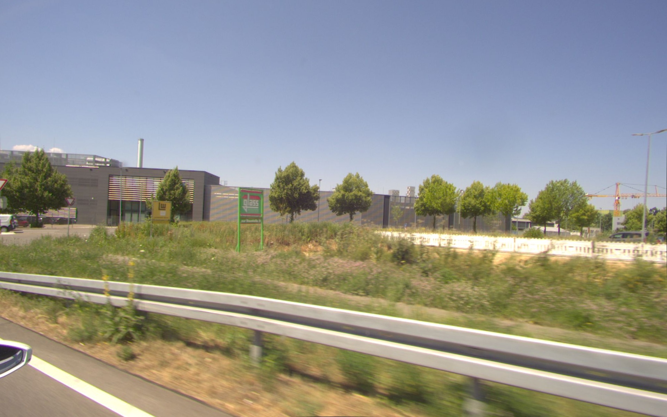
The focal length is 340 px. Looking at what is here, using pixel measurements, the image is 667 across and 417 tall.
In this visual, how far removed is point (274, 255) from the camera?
15.1 metres

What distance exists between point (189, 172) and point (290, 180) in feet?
92.7

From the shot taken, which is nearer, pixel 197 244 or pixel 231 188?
pixel 197 244

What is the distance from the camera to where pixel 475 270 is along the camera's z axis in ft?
35.7

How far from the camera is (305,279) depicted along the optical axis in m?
12.8

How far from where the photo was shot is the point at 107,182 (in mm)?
68695

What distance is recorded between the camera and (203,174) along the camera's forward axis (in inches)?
2740

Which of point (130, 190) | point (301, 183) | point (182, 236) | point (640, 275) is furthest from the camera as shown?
point (130, 190)

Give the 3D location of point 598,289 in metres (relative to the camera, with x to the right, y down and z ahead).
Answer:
(7.34, 1.99, 9.48)

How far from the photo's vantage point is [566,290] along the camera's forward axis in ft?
30.8

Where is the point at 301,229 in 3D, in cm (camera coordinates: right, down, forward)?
(-363, 152, 3811)

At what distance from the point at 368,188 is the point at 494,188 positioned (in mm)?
24156

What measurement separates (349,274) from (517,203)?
55.8 m

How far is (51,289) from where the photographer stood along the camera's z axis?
5.49 m

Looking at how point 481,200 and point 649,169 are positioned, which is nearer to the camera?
point 649,169

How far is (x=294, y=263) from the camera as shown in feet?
45.9

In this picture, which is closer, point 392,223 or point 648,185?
point 648,185

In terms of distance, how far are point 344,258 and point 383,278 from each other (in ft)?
7.88

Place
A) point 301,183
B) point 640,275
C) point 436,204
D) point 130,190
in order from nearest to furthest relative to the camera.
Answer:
1. point 640,275
2. point 301,183
3. point 436,204
4. point 130,190

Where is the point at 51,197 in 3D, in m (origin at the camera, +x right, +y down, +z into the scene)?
(-35.98, -2.15, 43.44)

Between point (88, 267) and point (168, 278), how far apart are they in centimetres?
303

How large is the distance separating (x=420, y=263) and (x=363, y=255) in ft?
7.77

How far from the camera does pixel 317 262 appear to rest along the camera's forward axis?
44.7ft
